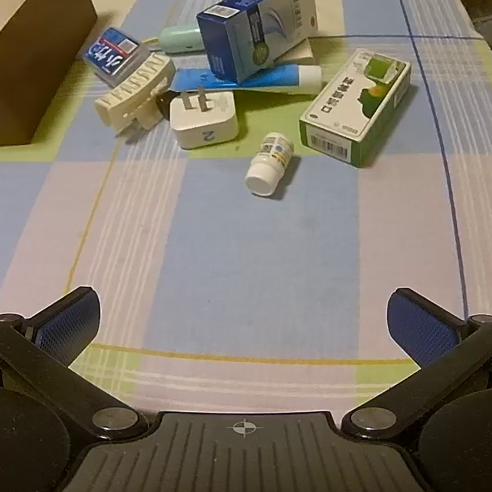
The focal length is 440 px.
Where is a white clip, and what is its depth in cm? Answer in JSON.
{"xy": [134, 92], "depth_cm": 40.2}
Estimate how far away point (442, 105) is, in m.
0.388
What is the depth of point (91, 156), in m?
0.421
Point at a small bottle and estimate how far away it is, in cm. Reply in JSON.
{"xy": [270, 164], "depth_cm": 34.5}
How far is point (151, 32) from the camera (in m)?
0.539
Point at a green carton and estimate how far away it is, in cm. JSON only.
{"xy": [356, 105], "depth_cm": 36.2}
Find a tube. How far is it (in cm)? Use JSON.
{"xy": [245, 78], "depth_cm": 39.9}
